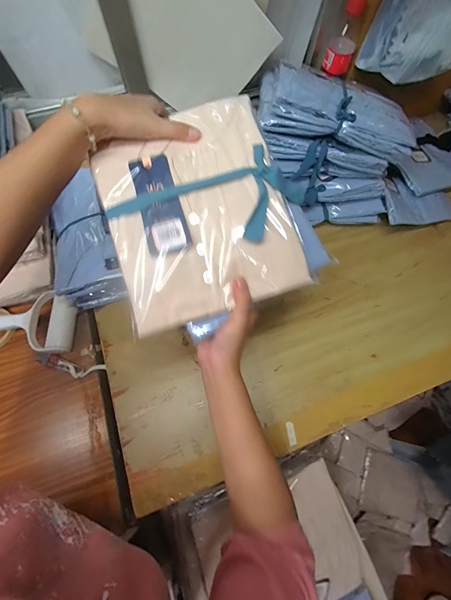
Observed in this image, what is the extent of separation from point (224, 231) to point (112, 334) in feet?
1.066

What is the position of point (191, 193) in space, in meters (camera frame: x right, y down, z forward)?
(-0.040, -0.125, 0.313)

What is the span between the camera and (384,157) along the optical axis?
48.6 cm

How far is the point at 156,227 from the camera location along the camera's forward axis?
305 millimetres

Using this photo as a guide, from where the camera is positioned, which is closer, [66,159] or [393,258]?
[66,159]

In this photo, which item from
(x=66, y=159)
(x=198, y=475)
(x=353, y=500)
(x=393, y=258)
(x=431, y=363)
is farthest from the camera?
(x=353, y=500)

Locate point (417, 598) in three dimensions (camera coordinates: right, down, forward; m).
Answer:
(0.769, 1.200, 1.074)

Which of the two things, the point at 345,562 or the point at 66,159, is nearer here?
the point at 66,159

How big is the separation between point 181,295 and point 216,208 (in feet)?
0.356

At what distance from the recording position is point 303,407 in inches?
18.12

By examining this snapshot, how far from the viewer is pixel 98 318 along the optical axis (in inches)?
20.18

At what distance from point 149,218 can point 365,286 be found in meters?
0.446

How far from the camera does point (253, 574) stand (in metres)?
0.239

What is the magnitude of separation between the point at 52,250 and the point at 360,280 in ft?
1.994

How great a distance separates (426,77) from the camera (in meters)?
0.522

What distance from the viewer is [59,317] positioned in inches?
19.12

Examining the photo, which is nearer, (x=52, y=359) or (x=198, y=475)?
(x=198, y=475)

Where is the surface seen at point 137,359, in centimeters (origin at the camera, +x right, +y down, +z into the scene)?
(-15.8, 10.8, 48.4)

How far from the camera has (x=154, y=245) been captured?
11.89 inches

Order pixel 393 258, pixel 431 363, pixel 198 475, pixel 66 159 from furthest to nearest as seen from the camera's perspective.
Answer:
pixel 393 258, pixel 431 363, pixel 198 475, pixel 66 159

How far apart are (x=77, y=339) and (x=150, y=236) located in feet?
1.023

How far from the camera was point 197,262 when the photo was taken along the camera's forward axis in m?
0.304

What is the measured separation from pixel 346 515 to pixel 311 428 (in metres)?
0.191
